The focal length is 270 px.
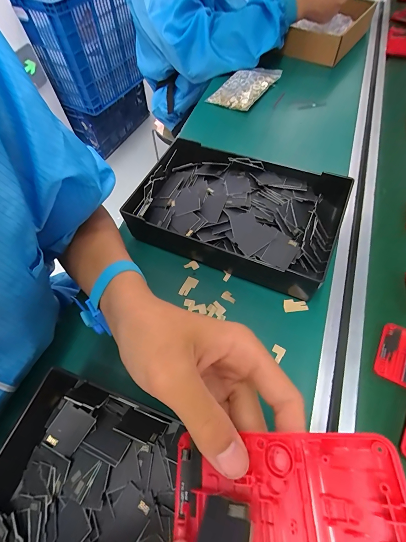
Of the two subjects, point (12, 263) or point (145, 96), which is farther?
point (145, 96)

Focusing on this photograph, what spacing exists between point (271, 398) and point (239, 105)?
52.8 centimetres

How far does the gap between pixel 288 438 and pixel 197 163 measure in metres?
0.356

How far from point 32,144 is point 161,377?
0.663 feet

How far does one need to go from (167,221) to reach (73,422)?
0.759 feet

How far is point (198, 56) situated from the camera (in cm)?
57.5

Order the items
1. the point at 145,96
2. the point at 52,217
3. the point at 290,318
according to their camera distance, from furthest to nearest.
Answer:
the point at 145,96
the point at 290,318
the point at 52,217

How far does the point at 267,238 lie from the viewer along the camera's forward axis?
0.308m

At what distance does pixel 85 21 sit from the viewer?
3.561 feet

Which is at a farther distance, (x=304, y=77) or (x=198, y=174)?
(x=304, y=77)

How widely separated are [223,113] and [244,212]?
0.439m

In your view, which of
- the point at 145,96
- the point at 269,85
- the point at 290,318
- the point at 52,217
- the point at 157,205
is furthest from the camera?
the point at 145,96

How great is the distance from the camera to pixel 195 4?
56.6cm

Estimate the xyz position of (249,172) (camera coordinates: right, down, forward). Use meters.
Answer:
(0.064, -0.137, 0.373)

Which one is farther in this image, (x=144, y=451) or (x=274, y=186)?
(x=274, y=186)

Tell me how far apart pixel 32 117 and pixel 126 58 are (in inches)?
55.05

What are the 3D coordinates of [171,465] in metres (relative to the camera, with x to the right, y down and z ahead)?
(-0.027, 0.169, 0.234)

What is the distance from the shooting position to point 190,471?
169 millimetres

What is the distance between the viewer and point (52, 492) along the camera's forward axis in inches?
8.87

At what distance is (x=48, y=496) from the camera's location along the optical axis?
0.731 ft

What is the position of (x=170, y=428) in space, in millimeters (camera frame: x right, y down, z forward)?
(-31, 150, 258)

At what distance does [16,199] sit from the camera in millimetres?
211

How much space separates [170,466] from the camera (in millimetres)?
234
